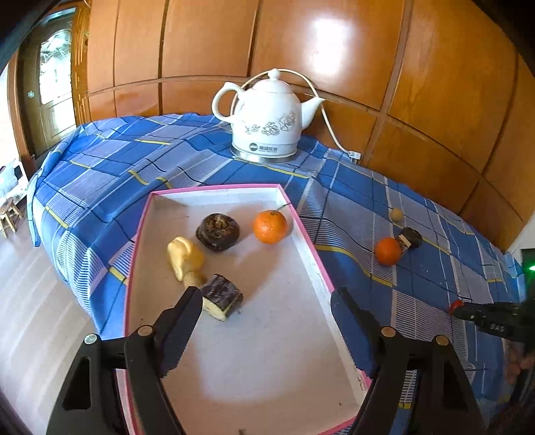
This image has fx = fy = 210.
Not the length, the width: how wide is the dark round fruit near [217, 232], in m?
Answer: 0.046m
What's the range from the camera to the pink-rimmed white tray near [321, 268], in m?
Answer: 0.196m
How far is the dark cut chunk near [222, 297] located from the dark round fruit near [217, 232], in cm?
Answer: 8.3cm
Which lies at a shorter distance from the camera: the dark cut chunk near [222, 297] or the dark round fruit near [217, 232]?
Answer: the dark cut chunk
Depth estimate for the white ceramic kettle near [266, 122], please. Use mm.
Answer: 340mm
